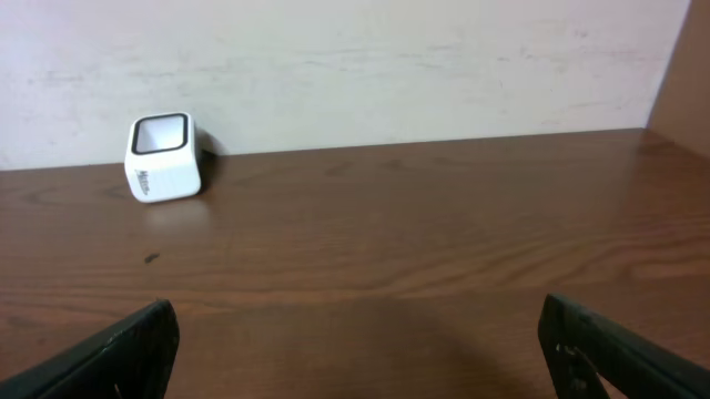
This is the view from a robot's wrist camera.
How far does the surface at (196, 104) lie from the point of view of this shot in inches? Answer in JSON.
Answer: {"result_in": 22}
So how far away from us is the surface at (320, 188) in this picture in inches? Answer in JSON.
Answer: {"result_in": 19}
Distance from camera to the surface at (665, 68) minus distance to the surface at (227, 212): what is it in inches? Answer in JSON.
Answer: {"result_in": 5}
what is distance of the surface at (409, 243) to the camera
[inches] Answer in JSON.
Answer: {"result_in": 15}
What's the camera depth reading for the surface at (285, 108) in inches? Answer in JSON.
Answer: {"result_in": 22}
